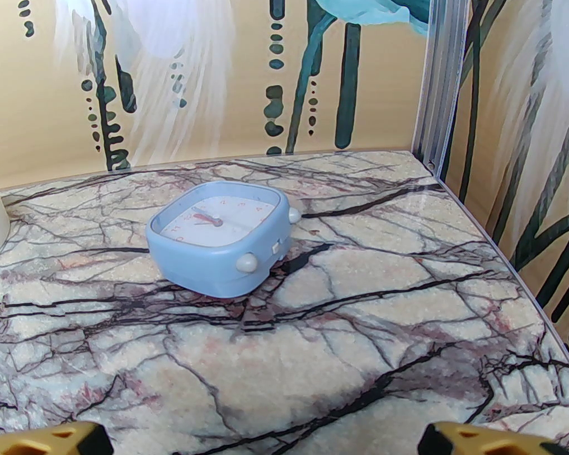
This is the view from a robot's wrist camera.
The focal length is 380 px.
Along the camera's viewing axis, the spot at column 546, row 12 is 234 mm out.
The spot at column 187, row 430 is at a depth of 175 mm.
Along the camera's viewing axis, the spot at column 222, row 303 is 250 mm out.
